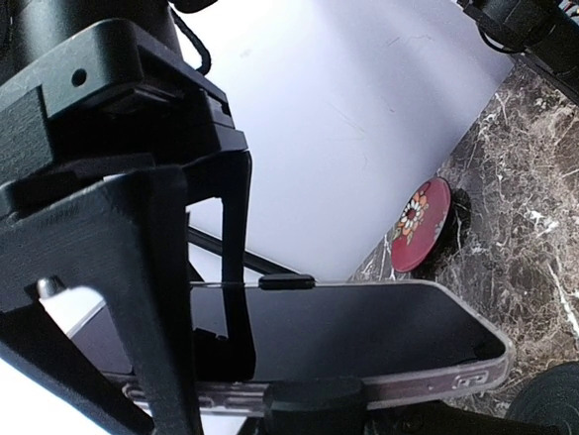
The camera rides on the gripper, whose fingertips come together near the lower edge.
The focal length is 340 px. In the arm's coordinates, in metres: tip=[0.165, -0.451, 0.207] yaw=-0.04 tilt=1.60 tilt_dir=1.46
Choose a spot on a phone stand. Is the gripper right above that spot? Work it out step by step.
Phone stand: at (569, 401)
Spot straight below the gripper: (316, 419)
Gap right in the image ≈ 0.007 m
Gap up in the image ≈ 0.046 m
Image right, in the arm's axes = (cos(yaw), sin(yaw)) = (cos(-0.04), sin(-0.04)) = (0.999, -0.040)
Image up, in the arm's axes = (-sin(yaw), cos(yaw)) = (0.040, 0.999)
Move = gap right × image right + gap up × image up = 0.007 × (0.999, -0.040) + 0.046 × (0.040, 0.999) = (0.009, 0.046) m
New position = tip + move = (0.165, -0.451) + (0.009, 0.046) = (0.174, -0.405) m
Length of the move = √(0.009² + 0.046²) = 0.047 m
Lined up (within 0.02 m)? 0.047 ≥ 0.02, so no
